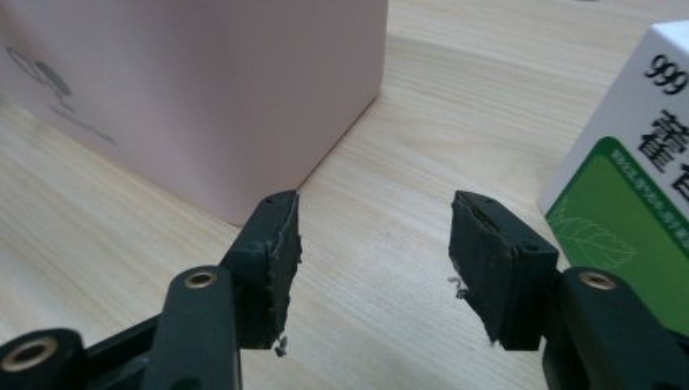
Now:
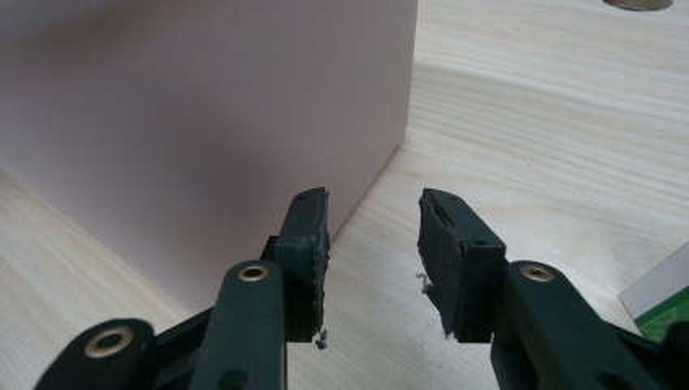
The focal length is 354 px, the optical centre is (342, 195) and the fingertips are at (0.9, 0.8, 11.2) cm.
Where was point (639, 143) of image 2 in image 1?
[567, 100]
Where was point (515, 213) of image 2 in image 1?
[466, 147]
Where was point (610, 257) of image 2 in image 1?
[533, 177]
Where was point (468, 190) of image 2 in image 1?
[431, 132]
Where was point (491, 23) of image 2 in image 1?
[460, 6]
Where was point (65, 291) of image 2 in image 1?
[99, 203]
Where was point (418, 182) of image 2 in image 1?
[390, 125]
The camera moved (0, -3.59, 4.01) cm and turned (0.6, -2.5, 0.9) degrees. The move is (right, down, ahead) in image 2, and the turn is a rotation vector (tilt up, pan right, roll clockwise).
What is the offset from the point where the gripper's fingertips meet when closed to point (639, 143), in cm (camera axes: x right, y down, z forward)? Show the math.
Match in image 1: (567, 100)
Lens distortion: small
Corrected for the turn = (567, 100) rotated by (-0.6, 2.5, -0.9) degrees = (587, 98)
Disparity in x = 587 − 639 = -52 px
Pixels from centre = 587 − 342 = 245 px
Depth = (focal length × move right − pixels from centre × move ahead) / disparity = (354 × 0 − 245 × 4.01) / (-52) = (0 − 982.45) / (-52) = -982.45 / (-52) = 18.9 cm
Right of the camera = (x − centre x) × depth / focal length = (639 − 342) × 18.9 / 354 = 15.9 cm
Down from the camera = (y − centre y) × depth / focal length = (143 − 195) × 18.9 / 354 = -2.8 cm
Offset = (right, down, depth) − fingertips = (15.9, -2.8, 18.9) − (0.9, 0.8, 11.2) = (15.0, -3.6, 7.7) cm
Between the fingers? no
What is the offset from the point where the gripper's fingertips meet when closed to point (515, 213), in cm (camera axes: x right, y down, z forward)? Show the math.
Match in image 1: (466, 147)
Lens distortion: small
Corrected for the turn = (466, 147) rotated by (-0.6, 2.5, -0.9) degrees = (483, 148)
Disparity in y = 148 − 213 = -65 px
Pixels from centre = 148 − 195 = -47 px
Depth = (focal length × move down − pixels from centre × move ahead) / disparity = (354 × (-3.59) − (-47) × 4.01) / (-65) = (-1270.86 − (-188.47)) / (-65) = -1082.39 / (-65) = 16.7 cm
Right of the camera = (x − centre x) × depth / focal length = (515 − 342) × 16.7 / 354 = 8.2 cm
Down from the camera = (y − centre y) × depth / focal length = (213 − 195) × 16.7 / 354 = 0.8 cm
Offset = (right, down, depth) − fingertips = (8.2, 0.8, 16.7) − (0.9, 0.8, 11.2) = (7.3, 0.0, 5.5) cm
Between the fingers? no
